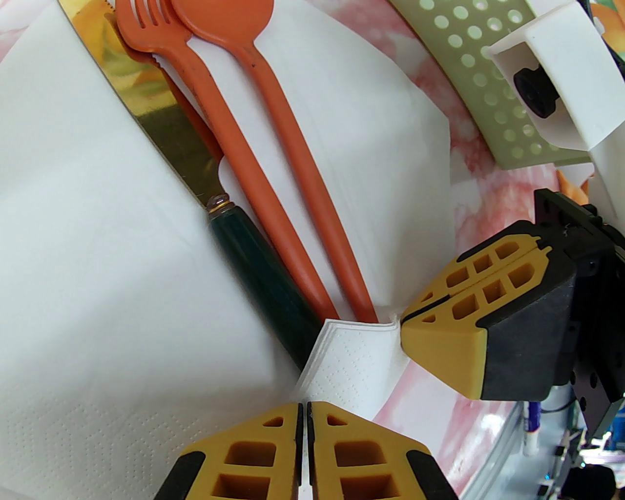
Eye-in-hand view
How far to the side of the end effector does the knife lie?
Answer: left: 0.03 metres
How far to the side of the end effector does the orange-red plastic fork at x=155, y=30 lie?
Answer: left: 0.04 metres
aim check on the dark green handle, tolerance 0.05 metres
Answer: yep
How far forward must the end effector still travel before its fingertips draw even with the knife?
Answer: 0.03 metres
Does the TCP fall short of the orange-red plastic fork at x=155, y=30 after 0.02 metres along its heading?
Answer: yep
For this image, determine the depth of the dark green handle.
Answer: 0.09 metres
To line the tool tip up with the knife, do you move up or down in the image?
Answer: up
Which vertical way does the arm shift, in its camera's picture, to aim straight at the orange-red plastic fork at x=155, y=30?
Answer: up
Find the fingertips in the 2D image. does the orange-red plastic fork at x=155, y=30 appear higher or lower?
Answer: higher
